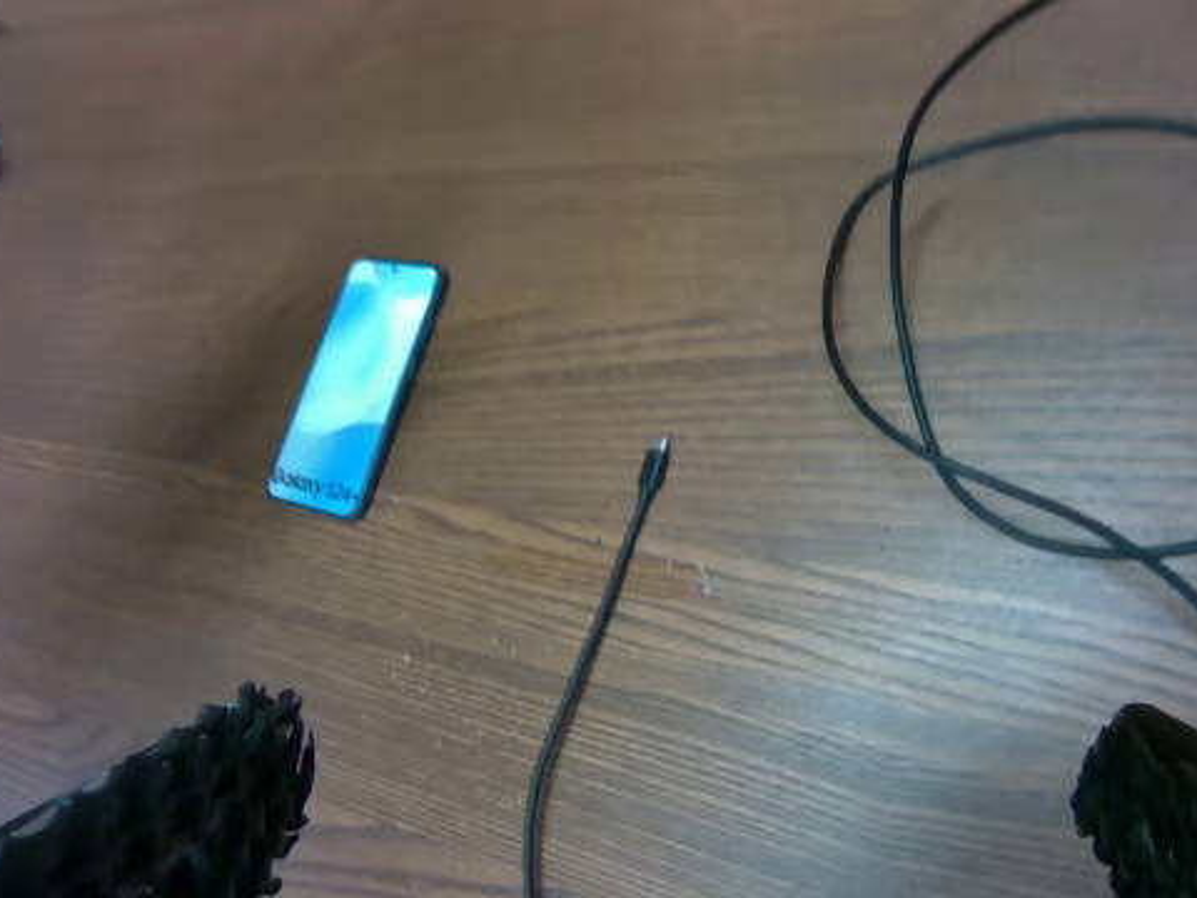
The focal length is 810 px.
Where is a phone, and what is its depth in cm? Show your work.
Location: (390, 298)
Edge pixels: (312, 509), (405, 262)
Apparent span = sqrt((405 - 312)^2 + (509 - 262)^2) = 264 px
Real span: about 15.8 cm
Distance = focal length * real span / apparent span = 810 * 15.8 / 264 = 48.5 cm
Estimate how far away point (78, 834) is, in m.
0.063
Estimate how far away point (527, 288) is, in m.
0.472
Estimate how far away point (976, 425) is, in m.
0.365
